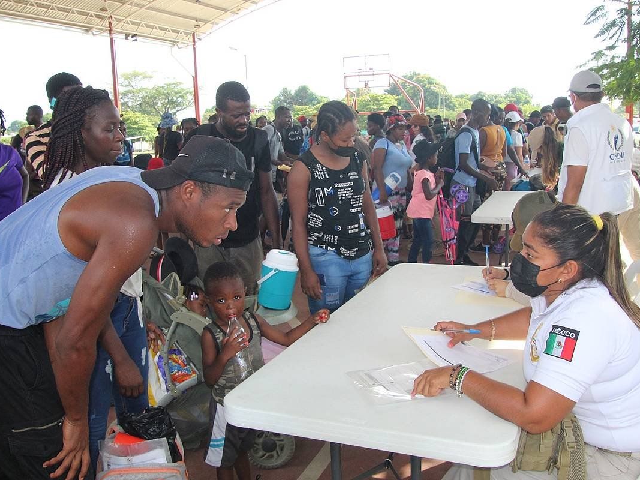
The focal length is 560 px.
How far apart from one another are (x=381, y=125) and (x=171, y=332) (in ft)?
16.4

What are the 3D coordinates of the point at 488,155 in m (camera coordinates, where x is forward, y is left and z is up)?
(6.36, -1.90, 0.96)

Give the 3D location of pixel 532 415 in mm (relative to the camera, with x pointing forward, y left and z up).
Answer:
(1379, -520, -429)

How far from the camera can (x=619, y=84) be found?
36.3 ft

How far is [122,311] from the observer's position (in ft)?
6.88

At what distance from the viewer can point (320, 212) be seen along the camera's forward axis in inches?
116

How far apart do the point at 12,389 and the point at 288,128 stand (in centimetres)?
856

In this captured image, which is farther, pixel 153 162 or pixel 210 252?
pixel 153 162

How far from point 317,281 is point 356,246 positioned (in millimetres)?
294

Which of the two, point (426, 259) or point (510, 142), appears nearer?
point (426, 259)

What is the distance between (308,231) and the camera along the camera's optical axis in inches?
118

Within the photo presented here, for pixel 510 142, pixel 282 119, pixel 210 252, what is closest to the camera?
pixel 210 252

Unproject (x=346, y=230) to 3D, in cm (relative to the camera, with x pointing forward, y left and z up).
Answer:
(294, -14, 5)

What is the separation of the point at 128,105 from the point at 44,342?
5248 cm

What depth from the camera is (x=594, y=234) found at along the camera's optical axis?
1635mm

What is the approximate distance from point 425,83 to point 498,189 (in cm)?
5890

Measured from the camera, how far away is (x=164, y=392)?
2.58 meters

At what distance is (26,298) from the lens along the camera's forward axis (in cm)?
136

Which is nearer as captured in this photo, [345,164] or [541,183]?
[345,164]

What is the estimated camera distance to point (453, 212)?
5820 mm

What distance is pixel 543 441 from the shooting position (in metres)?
1.47

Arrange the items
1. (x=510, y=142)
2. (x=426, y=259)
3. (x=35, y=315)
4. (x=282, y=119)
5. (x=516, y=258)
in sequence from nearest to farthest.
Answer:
1. (x=35, y=315)
2. (x=516, y=258)
3. (x=426, y=259)
4. (x=510, y=142)
5. (x=282, y=119)

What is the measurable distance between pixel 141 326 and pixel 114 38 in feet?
50.4
